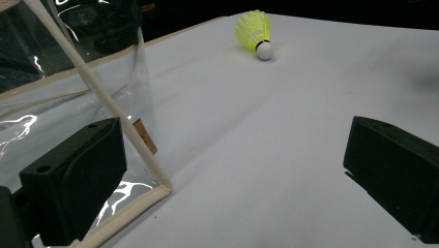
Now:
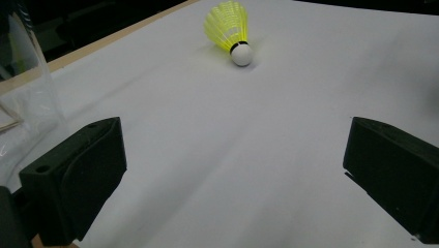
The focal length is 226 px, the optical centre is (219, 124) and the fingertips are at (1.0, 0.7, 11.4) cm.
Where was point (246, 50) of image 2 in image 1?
[268, 46]
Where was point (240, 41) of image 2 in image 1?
[264, 40]
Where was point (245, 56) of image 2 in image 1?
[268, 51]
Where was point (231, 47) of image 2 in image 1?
[256, 44]
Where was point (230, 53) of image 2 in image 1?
[255, 49]
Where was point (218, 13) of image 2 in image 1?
[248, 19]
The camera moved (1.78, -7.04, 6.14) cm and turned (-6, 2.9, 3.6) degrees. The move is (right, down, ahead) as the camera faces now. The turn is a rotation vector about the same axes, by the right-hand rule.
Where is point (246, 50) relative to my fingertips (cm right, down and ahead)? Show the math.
In image 1: (268, 46)
Lens distortion: small
Without the rotation = (268, 46) rotated by (6, -2.9, -3.6) degrees = (252, 17)
Shift in y = 17 - 50 = -33 px
Pixels from centre = 17 - 124 = -107 px
Depth = (focal length * move down - pixels from centre * move ahead) / shift = (226 * (-7.04) - (-107) * 6.14) / (-33) = (-1591.04 - (-656.98)) / (-33) = -934.06 / (-33) = 28.3 cm
Right of the camera: about 3.3 cm
Down from the camera: about -9.4 cm
Offset = (right, down, depth) - fingertips = (3.3, -9.4, 28.3) - (1.0, 0.7, 11.4) = (2.3, -10.1, 16.9) cm
Between the fingers? no
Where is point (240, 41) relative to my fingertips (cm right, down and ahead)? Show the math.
In image 1: (264, 40)
Lens distortion: small
Without the rotation = (264, 40) rotated by (6, -2.9, -3.6) degrees = (248, 10)
Shift in y = 10 - 41 = -31 px
Pixels from centre = 10 - 124 = -114 px
Depth = (focal length * move down - pixels from centre * move ahead) / shift = (226 * (-7.04) - (-114) * 6.14) / (-31) = (-1591.04 - (-699.96)) / (-31) = -891.08 / (-31) = 28.7 cm
Right of the camera = (x - centre x) * depth / focal length = (240 - 219) * 28.7 / 226 = 2.7 cm
Down from the camera = (y - centre y) * depth / focal length = (41 - 124) * 28.7 / 226 = -10.5 cm
Offset = (right, down, depth) - fingertips = (2.7, -10.5, 28.7) - (1.0, 0.7, 11.4) = (1.7, -11.2, 17.3) cm
Between the fingers? no
